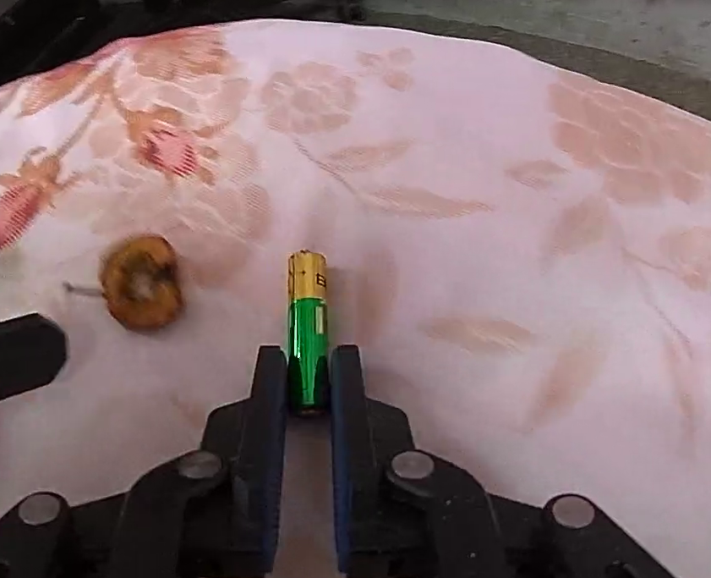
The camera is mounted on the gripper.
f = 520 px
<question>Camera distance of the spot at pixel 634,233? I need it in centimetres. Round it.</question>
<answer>Somewhere near 13 cm.</answer>
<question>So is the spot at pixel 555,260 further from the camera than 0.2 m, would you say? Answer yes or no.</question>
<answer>No</answer>
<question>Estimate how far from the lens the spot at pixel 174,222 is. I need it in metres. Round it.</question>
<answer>Close to 0.15 m.</answer>
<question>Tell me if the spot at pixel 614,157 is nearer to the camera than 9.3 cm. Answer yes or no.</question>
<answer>No</answer>
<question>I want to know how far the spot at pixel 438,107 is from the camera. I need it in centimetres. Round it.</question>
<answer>The camera is 16 cm from the spot at pixel 438,107.</answer>
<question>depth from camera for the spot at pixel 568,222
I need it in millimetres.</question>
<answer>The depth is 136 mm.</answer>
